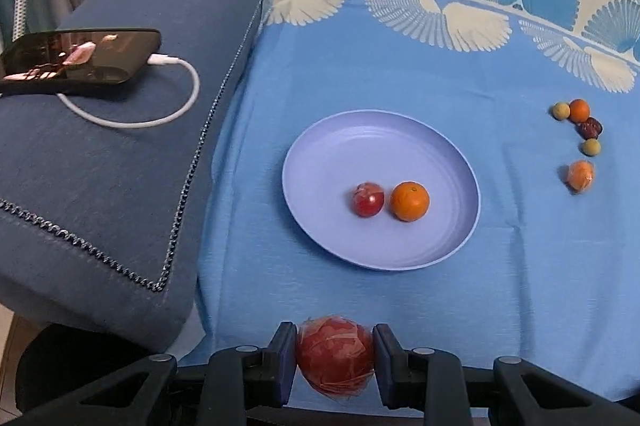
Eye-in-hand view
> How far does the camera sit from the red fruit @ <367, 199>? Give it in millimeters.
About 376 millimeters.
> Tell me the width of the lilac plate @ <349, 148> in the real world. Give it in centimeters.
About 20.2 centimeters.
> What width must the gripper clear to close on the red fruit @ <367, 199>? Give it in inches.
About 1.2 inches.
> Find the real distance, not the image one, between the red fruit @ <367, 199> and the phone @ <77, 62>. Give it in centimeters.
About 28.8 centimeters.
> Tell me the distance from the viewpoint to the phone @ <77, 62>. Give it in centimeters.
About 23.9 centimeters.
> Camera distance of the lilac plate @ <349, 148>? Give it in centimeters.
About 42.7 centimeters.
